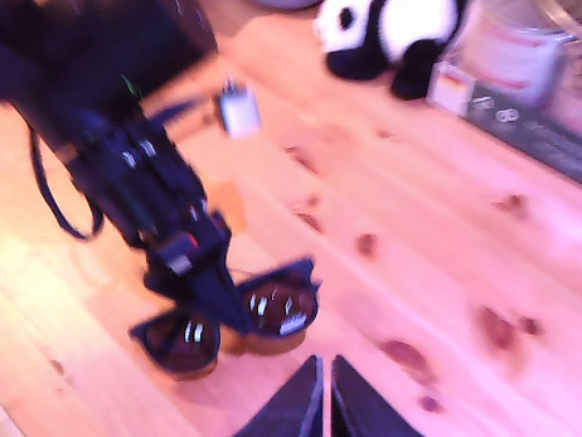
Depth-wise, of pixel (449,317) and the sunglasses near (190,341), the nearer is the sunglasses near (190,341).
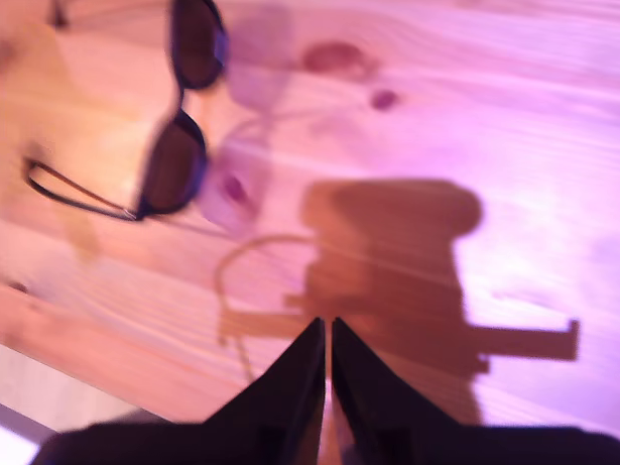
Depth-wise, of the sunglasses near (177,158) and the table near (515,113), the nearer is the table.
